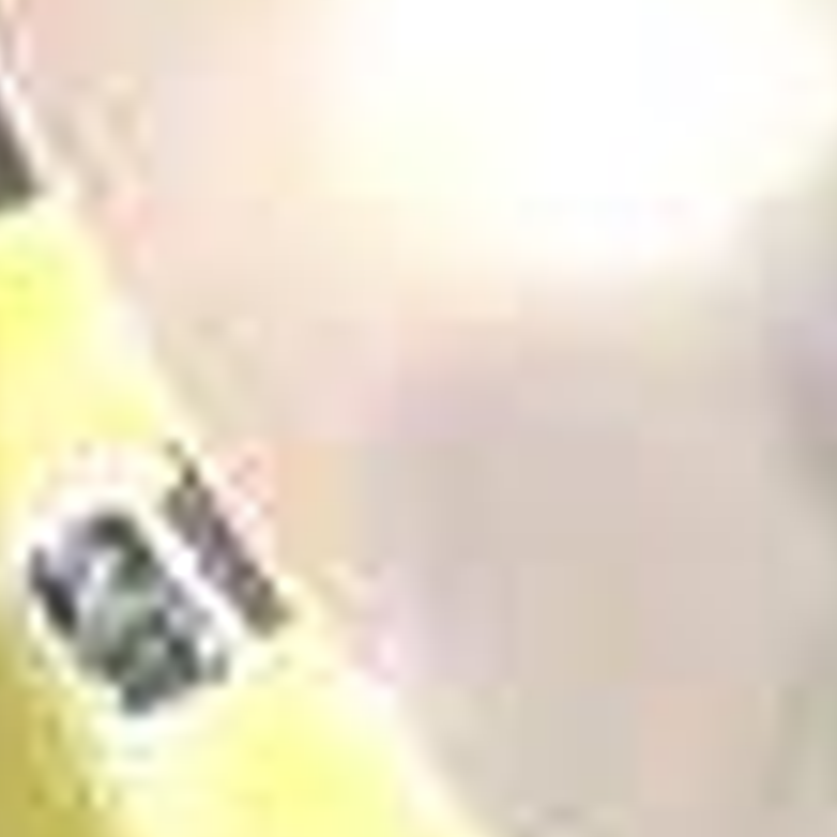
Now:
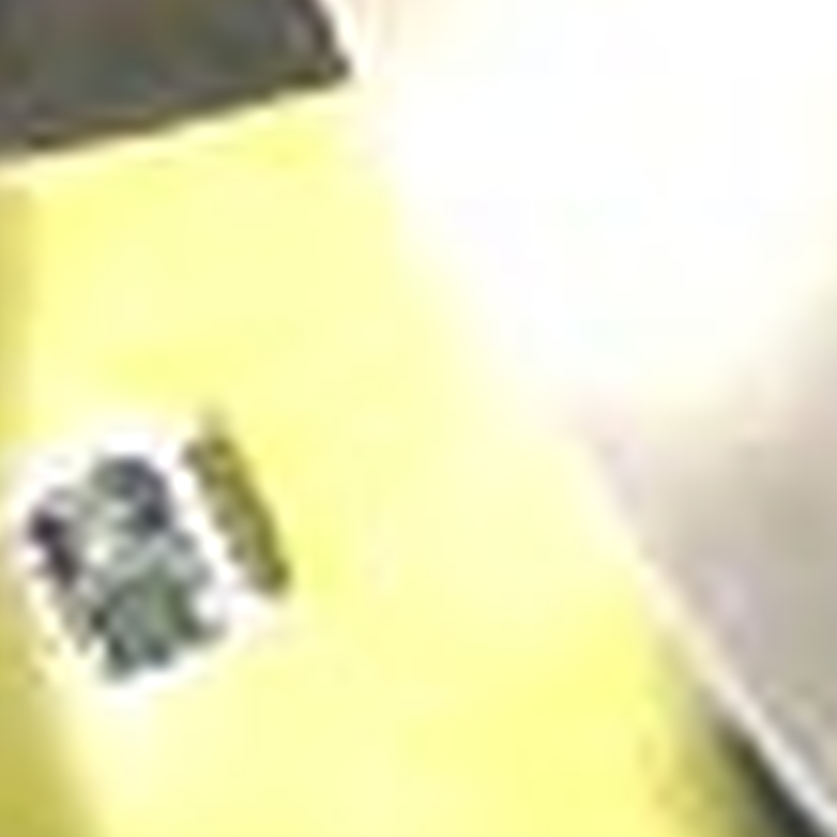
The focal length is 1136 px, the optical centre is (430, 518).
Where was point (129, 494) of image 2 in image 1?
[117, 544]
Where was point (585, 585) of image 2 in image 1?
hidden
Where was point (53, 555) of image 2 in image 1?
[55, 606]
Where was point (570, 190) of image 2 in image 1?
[340, 458]
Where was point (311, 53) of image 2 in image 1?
hidden
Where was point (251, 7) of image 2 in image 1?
out of view
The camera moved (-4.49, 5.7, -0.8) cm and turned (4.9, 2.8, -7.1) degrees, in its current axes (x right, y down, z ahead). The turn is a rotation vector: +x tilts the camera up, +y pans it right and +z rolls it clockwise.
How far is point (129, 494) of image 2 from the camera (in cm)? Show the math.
Same point in image 1: (117, 544)
Lens distortion: small
Without the rotation = (117, 544) rotated by (-4.9, -2.8, 7.1) degrees = (48, 599)
Parallax in y = 599 − 494 = 105 px
Pixels from centre = 599 − 518 = 81 px
Depth = (focal length × move down − pixels from centre × move ahead) ÷ parallax = (1136 × 5.7 − 81 × (-0.8)) ÷ 105 = (6475.2 − (-64.8)) ÷ 105 = 6540 ÷ 105 = 62.3 cm
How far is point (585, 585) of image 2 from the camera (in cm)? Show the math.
Same point in image 1: hidden, so can't triangulate
Depth ≈ 53.5 cm
